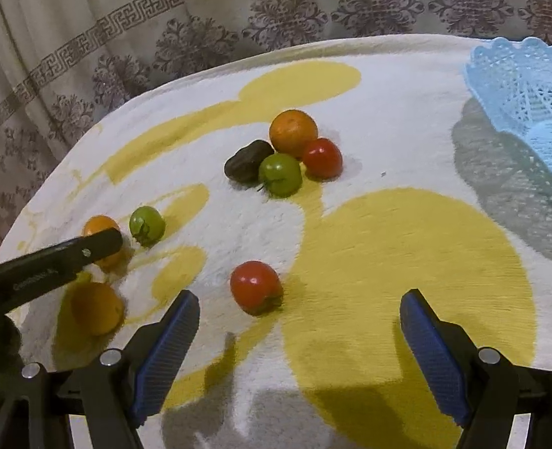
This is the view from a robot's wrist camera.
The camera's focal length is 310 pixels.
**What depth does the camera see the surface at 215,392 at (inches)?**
about 5.5 in

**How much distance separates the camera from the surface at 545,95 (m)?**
about 0.171 m

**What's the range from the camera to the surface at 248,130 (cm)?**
about 28.5 cm

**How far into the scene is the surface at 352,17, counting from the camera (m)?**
about 0.384 m

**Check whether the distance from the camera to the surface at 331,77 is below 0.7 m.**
yep

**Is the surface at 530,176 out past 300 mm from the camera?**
nope

